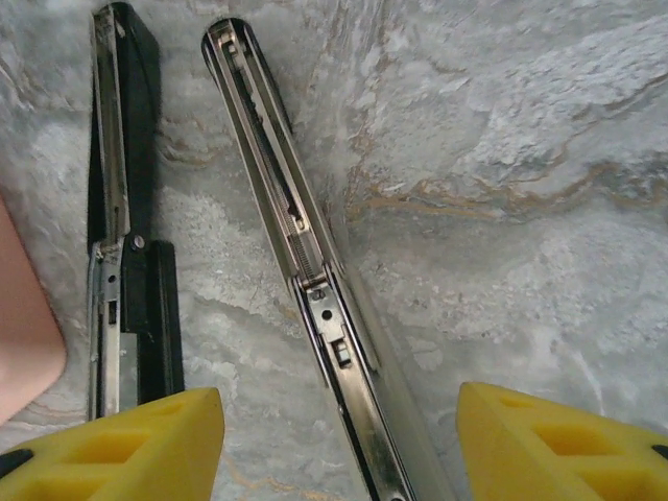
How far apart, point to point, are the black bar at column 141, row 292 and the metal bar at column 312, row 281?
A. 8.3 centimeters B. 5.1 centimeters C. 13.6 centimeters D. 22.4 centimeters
A
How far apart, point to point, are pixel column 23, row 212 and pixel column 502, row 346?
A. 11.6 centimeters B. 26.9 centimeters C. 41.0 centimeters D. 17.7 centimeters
B
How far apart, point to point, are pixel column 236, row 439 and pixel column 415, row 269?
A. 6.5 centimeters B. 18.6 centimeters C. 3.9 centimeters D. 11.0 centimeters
D
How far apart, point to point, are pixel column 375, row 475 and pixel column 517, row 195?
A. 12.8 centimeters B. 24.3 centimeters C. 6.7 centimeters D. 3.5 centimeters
A
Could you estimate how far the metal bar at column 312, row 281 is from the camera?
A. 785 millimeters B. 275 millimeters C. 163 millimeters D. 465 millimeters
C
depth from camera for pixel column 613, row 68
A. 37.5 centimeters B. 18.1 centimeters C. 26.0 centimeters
B
